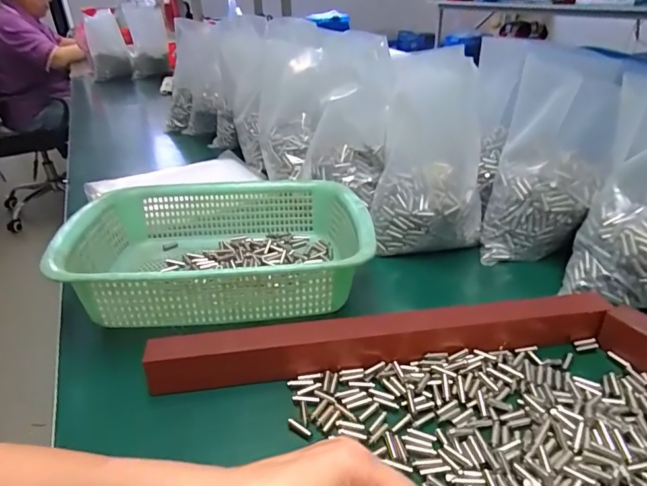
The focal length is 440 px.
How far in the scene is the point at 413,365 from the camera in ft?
1.242

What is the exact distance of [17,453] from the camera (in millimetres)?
265

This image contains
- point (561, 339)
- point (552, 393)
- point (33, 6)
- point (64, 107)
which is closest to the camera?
point (552, 393)

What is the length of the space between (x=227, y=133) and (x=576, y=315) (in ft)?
2.320

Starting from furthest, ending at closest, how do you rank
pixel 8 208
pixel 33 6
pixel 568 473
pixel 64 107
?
1. pixel 8 208
2. pixel 64 107
3. pixel 33 6
4. pixel 568 473

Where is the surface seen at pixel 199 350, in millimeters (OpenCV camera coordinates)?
(-98, 85, 351)

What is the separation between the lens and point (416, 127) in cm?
54.4

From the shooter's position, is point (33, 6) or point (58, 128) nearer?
point (33, 6)

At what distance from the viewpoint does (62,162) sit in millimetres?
2253

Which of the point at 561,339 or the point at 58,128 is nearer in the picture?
the point at 561,339

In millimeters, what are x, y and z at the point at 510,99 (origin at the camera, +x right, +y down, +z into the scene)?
(229, -176, 544)

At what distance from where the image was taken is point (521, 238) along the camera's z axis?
0.510m

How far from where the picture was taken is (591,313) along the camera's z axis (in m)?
0.389

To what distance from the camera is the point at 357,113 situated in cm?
55.9

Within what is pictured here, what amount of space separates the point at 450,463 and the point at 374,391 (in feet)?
0.259

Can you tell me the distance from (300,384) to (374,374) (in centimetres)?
6.2

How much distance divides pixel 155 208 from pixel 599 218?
496 mm

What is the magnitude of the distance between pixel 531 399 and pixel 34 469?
0.336 metres

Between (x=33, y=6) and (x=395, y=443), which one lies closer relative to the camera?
(x=395, y=443)

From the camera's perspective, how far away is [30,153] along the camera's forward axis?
2.199 meters

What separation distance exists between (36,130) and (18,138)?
0.119 meters

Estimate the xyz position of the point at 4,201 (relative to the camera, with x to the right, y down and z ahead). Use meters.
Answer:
(-1.686, -0.218, 2.346)

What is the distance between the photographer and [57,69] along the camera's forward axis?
193.6cm
